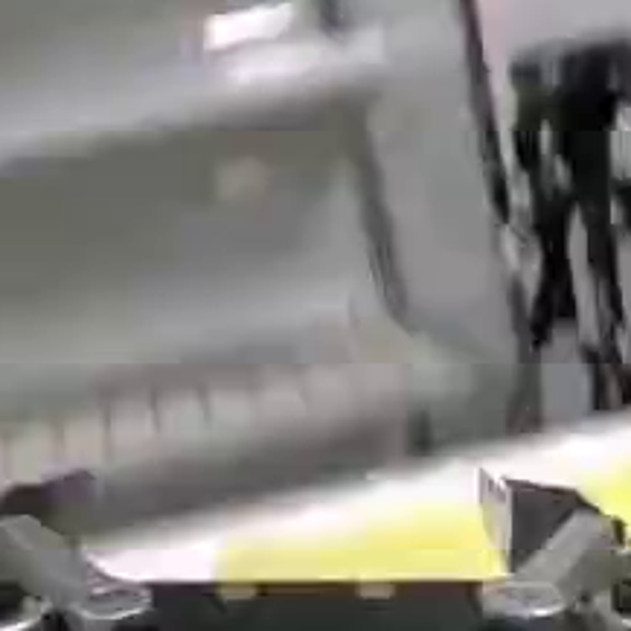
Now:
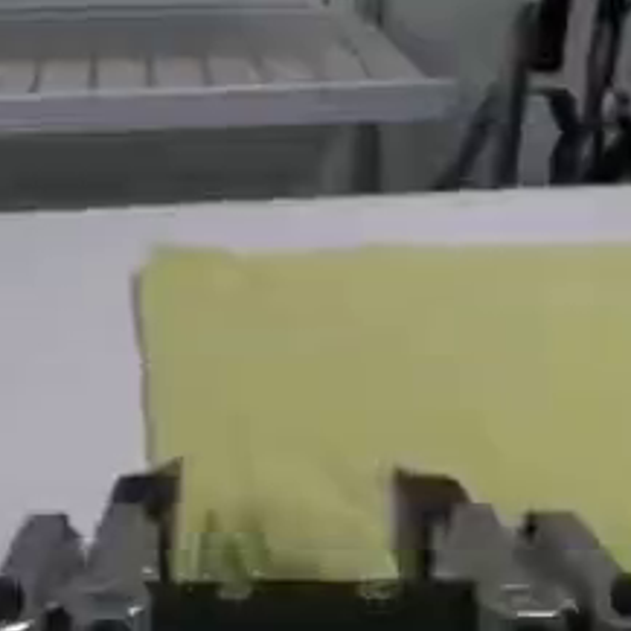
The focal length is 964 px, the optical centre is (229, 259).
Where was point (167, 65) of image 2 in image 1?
[220, 398]
